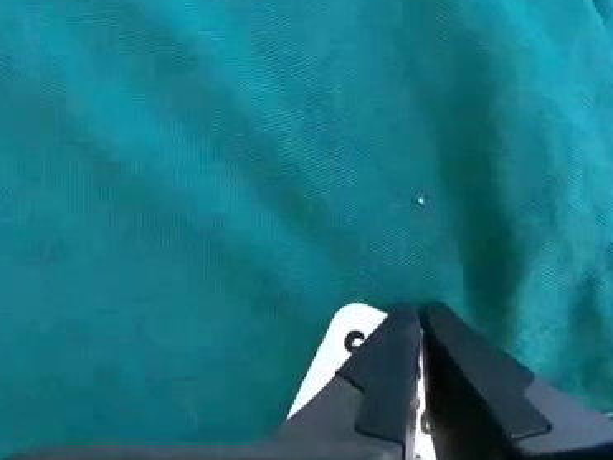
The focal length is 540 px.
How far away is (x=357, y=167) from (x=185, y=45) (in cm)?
3.9

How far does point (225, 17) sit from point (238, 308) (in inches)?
2.17

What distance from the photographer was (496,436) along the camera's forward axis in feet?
0.19

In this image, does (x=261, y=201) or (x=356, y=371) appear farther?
(x=261, y=201)

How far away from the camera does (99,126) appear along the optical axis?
10.4 centimetres

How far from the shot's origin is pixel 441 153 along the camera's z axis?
4.15 inches

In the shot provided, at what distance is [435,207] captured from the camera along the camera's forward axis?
0.348 ft

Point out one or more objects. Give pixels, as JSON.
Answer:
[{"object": "tag", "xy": [352, 333]}]

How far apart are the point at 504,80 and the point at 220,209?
6.0 cm

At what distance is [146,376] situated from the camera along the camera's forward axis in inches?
4.25

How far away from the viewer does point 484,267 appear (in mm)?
104

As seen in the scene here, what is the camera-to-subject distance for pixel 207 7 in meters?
0.10

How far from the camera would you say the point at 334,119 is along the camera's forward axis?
0.11m

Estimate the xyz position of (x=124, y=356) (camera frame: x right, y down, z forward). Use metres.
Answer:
(-0.034, 0.024, 0.108)

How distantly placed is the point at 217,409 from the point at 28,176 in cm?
5.5

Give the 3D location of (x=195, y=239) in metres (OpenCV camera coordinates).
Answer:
(-0.021, 0.002, 0.106)

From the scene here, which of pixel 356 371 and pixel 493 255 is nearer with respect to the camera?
pixel 356 371
